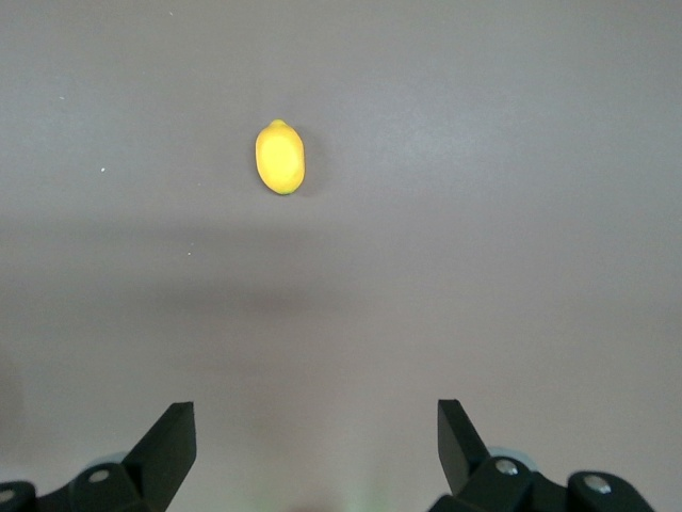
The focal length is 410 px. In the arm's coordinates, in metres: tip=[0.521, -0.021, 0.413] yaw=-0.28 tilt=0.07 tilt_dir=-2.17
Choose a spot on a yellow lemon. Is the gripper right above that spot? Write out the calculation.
Yellow lemon: at (280, 157)
Going straight down, the gripper lands at: (339, 246)
Offset right in the image ≈ -0.067 m
Offset up in the image ≈ 0.118 m
Image right, in the arm's axes = (cos(yaw), sin(yaw)) = (cos(-0.28), sin(-0.28)) = (0.961, -0.276)
Image up, in the arm's axes = (-sin(yaw), cos(yaw)) = (0.276, 0.961)
Move = offset right * image right + offset up * image up = -0.067 * (0.961, -0.276) + 0.118 * (0.276, 0.961) = (-0.032, 0.132) m
Target = tip + move = (0.521, -0.021) + (-0.032, 0.132) = (0.489, 0.111) m
Distance to move = sqrt((-0.032)^2 + 0.132^2) = 0.136 m
Lined up (within 0.02 m)? 0.136 >= 0.02, so no
